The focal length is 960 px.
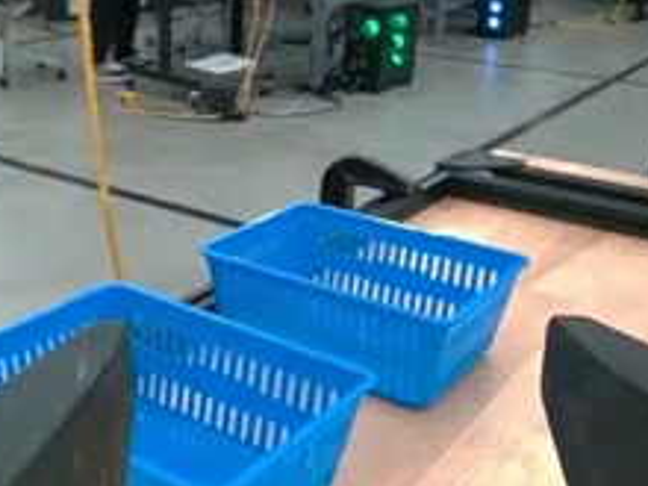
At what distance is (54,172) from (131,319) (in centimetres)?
323.5

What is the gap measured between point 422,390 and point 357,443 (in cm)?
4.6

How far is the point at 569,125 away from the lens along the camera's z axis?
472.7cm

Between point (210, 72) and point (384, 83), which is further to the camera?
point (384, 83)

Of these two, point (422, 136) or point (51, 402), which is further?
point (422, 136)

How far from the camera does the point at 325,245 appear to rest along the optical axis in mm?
602

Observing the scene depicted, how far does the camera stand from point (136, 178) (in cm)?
360.6

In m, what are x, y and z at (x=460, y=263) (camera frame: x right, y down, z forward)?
(0.078, 0.011, 0.564)

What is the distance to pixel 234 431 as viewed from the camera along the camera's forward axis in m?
0.441

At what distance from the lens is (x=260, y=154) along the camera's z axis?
3.998 metres

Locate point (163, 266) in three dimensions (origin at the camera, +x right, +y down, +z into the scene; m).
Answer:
(-0.488, 0.068, 2.856)

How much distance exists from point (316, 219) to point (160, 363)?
0.174 metres

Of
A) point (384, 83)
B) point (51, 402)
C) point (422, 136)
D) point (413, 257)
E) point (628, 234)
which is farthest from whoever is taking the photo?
point (384, 83)

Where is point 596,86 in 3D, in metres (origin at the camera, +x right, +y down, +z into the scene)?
(1.506, -0.879, 5.412)

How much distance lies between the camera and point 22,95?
466.9 cm

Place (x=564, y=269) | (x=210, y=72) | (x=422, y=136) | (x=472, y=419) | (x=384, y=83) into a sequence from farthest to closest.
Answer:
(x=384, y=83) > (x=210, y=72) > (x=422, y=136) > (x=564, y=269) > (x=472, y=419)

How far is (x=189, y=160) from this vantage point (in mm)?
3855

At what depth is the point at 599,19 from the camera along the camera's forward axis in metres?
6.195

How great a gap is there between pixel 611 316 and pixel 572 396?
0.536m

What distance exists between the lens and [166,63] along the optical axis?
5.055 meters

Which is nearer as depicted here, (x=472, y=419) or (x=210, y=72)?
(x=472, y=419)

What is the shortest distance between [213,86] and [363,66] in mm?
990

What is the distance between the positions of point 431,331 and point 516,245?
28.4 cm
